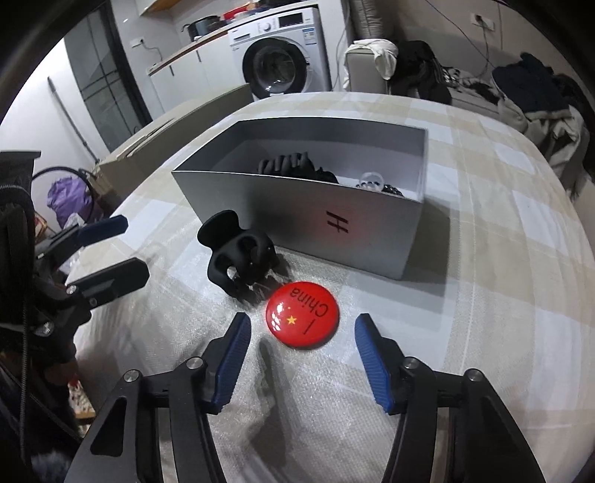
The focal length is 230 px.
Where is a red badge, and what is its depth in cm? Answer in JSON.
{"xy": [302, 311], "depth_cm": 13.1}
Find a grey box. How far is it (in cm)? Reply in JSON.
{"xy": [344, 223], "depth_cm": 12.1}
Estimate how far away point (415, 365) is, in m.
0.07
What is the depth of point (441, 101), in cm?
70.0
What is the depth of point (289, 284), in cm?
14.6
